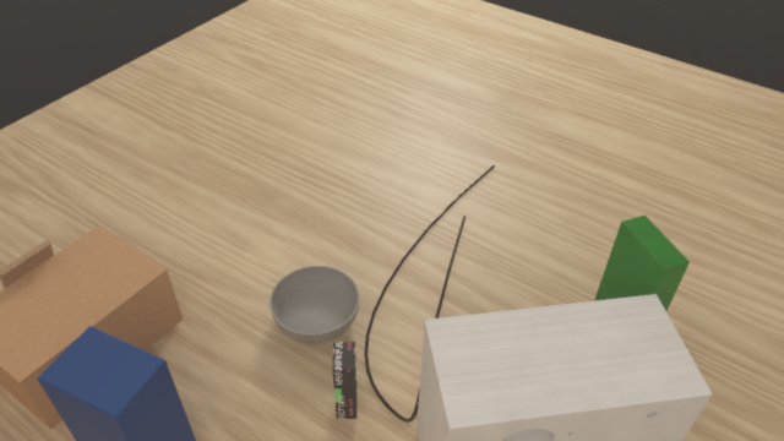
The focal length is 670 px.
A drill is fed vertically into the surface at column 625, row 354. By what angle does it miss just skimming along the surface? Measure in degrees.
90 degrees
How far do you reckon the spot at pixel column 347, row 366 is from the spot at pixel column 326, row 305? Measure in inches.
5.0 inches
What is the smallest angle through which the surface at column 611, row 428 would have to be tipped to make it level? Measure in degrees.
90 degrees
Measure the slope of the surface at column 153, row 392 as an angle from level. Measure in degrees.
90 degrees
